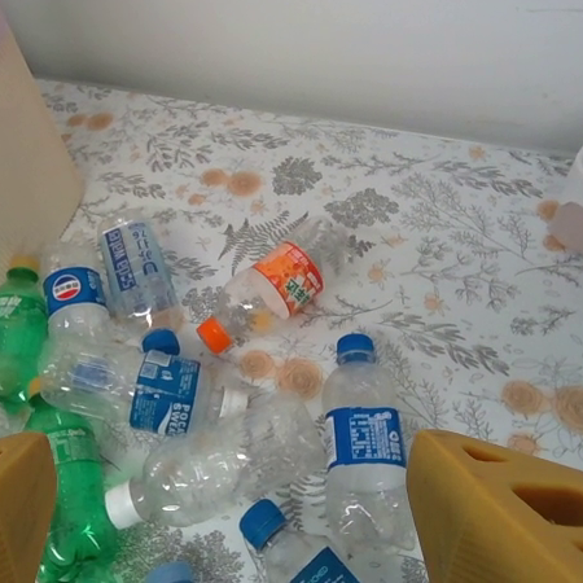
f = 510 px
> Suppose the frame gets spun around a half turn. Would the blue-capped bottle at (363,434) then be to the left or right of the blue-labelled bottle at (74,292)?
left
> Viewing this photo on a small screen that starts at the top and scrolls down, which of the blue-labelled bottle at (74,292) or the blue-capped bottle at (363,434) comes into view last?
the blue-capped bottle
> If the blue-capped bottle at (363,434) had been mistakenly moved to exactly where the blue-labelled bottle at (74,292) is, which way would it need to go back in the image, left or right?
right
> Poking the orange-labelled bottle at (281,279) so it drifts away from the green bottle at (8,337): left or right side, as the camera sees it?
left
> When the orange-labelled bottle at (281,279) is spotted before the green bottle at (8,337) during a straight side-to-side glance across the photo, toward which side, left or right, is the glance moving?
left
